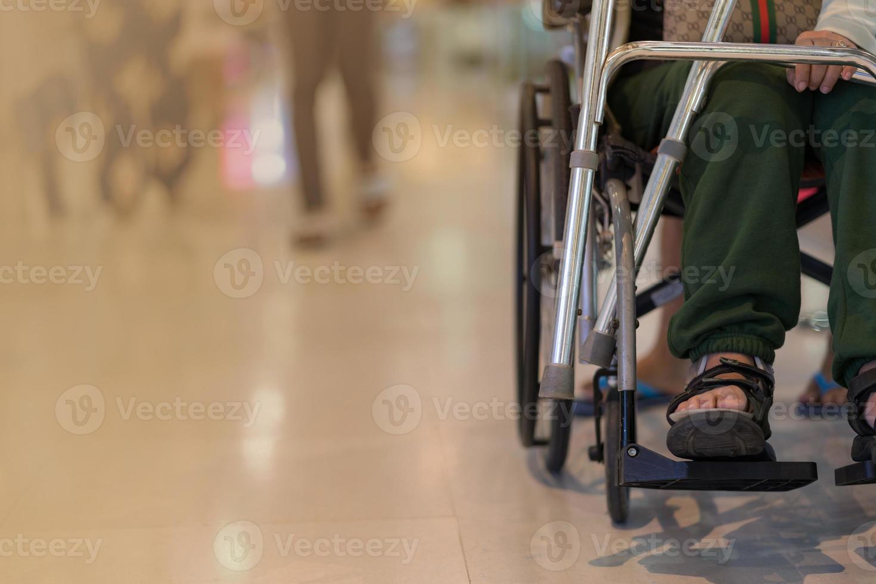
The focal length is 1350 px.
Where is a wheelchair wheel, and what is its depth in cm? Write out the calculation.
Position in the image: (559, 220)
Endpoints: (555, 472), (559, 62)
Apparent span = sqrt((559 - 555)^2 + (472 - 62)^2) = 410 px
Physical span: about 60.0 cm
Distance from the camera = focal length * physical span / apparent span = 1350 * 60.0 / 410 = 197.6 cm
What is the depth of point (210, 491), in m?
2.076
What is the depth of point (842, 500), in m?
1.986
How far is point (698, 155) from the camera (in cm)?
174.4
